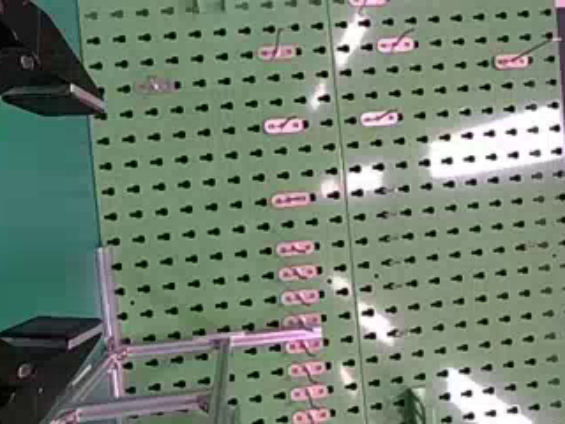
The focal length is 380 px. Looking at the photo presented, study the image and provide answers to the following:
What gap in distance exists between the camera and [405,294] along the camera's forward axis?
80.4 cm

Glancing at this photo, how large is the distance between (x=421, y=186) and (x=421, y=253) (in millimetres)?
140

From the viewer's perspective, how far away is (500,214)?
82.5 centimetres

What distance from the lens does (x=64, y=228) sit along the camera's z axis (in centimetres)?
61.0

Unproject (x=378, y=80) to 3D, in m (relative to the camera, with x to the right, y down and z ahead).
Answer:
(0.198, -0.272, 0.796)

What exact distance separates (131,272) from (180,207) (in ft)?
0.532

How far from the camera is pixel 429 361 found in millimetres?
810

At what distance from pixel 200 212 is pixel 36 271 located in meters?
0.310

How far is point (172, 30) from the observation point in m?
0.750

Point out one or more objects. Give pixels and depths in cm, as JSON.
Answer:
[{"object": "pegboard", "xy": [415, 209], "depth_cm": 80.5}]

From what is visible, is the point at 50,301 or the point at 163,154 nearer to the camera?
the point at 50,301

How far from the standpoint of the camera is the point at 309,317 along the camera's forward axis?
0.780 m

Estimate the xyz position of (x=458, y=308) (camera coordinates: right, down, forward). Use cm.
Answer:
(37.2, 20.4, 81.6)

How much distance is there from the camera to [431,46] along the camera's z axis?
808mm

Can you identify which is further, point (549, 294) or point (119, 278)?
point (549, 294)

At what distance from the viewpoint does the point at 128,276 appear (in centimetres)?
74.2

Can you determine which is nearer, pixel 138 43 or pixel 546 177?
pixel 138 43

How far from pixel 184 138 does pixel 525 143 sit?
2.360ft
